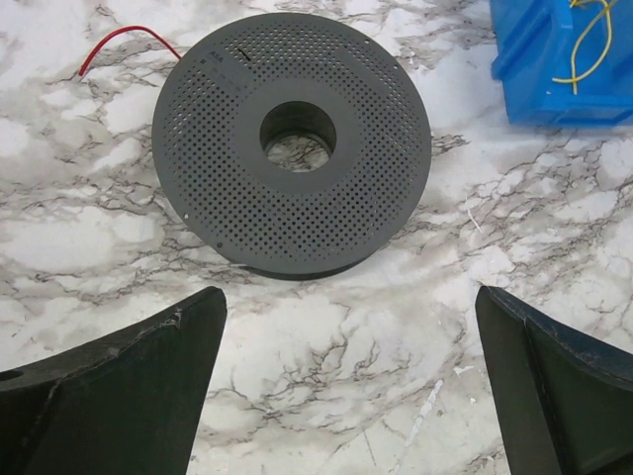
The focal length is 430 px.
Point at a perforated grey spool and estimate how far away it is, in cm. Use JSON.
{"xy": [287, 74], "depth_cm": 31.5}
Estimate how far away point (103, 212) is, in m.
0.34
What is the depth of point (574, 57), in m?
0.44
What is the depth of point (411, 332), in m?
0.37
